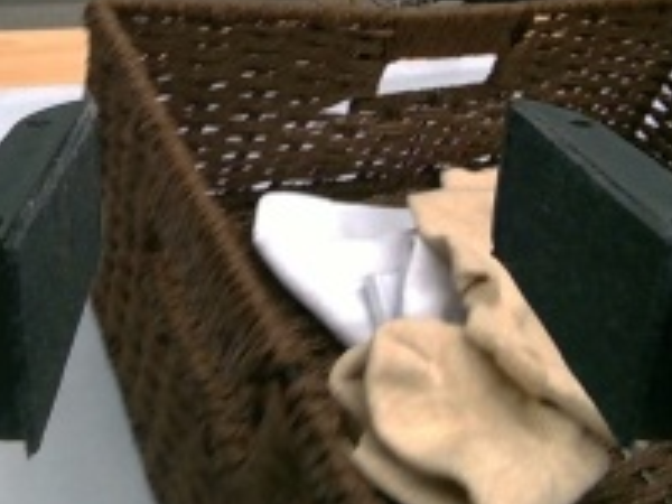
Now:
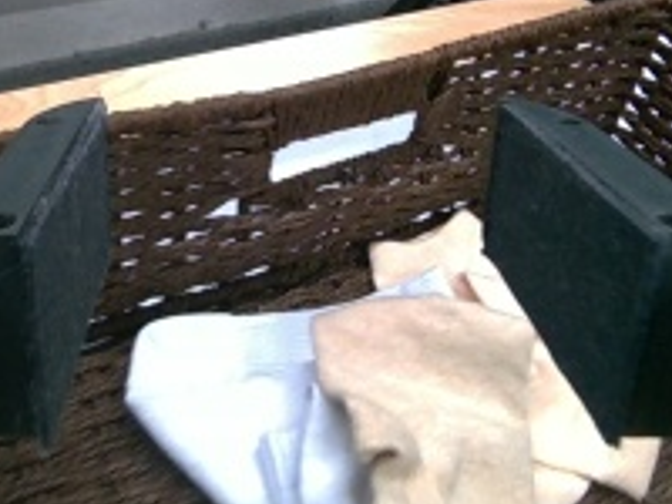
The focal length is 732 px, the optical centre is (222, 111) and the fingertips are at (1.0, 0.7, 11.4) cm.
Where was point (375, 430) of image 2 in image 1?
[472, 260]
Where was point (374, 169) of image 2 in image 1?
[457, 100]
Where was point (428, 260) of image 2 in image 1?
[490, 187]
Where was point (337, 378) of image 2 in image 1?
[435, 232]
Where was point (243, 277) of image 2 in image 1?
[335, 180]
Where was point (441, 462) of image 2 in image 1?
[514, 304]
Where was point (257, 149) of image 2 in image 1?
[375, 57]
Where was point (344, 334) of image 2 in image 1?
[437, 208]
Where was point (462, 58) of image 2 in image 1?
[540, 14]
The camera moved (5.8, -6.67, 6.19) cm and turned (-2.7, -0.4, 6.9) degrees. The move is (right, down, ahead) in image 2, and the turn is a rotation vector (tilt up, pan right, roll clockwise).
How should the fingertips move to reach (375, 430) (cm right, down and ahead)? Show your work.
Match in image 1: (472, 260)
Lens distortion: small
With the camera's turn undone = (472, 260) rotated by (2.7, 0.4, -6.9) degrees = (490, 194)
Parallax in y = 194 − 430 = -236 px
Pixels from centre = 194 − 111 = 83 px
Depth = (focal length × move down − pixels from centre × move ahead) ÷ parallax = (732 × (-6.67) − 83 × 6.19) ÷ (-236) = (-4882.44 − 513.77) ÷ (-236) = -5396.21 ÷ (-236) = 22.9 cm
Right of the camera = (x − centre x) × depth ÷ focal length = (375 − 222) × 22.9 ÷ 732 = 4.8 cm
Down from the camera = (y − centre y) × depth ÷ focal length = (430 − 111) × 22.9 ÷ 732 = 10.0 cm
Offset = (right, down, depth) − fingertips = (4.8, 10.0, 22.9) − (1.0, 0.7, 11.4) = (3.8, 9.3, 11.5) cm
Is that point where the fingertips would close? no
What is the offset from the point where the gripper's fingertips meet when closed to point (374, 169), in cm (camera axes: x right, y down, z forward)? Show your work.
Match in image 1: (457, 100)
Lens distortion: small
With the camera's turn undone = (457, 100) rotated by (2.7, 0.4, -6.9) degrees = (458, 37)
Parallax in y = 37 − 169 = -132 px
Pixels from centre = 37 − 111 = -74 px
Depth = (focal length × move down − pixels from centre × move ahead) ÷ parallax = (732 × (-6.67) − (-74) × 6.19) ÷ (-132) = (-4882.44 − (-458.06)) ÷ (-132) = -4424.38 ÷ (-132) = 33.5 cm
Right of the camera = (x − centre x) × depth ÷ focal length = (374 − 222) × 33.5 ÷ 732 = 7.0 cm
Down from the camera = (y − centre y) × depth ÷ focal length = (169 − 111) × 33.5 ÷ 732 = 2.7 cm
Offset = (right, down, depth) − fingertips = (7.0, 2.7, 33.5) − (1.0, 0.7, 11.4) = (6.0, 2.0, 22.1) cm
Is that point where the fingertips would close? no
